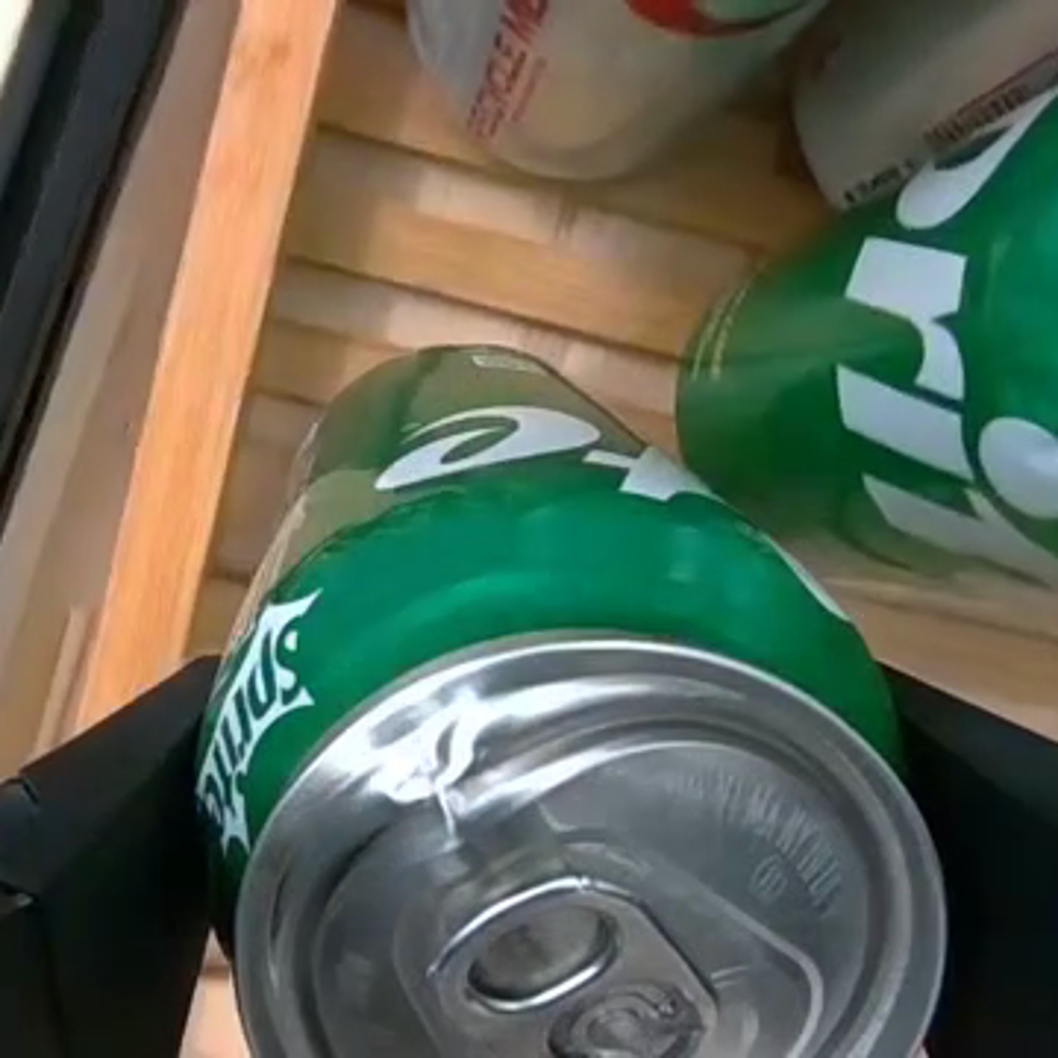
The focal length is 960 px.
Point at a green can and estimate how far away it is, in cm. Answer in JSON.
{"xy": [574, 794], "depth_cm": 6.6}
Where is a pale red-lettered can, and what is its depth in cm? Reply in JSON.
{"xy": [603, 72], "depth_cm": 14.2}
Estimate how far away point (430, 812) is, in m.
0.07
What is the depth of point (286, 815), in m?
0.07
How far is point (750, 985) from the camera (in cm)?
7.0
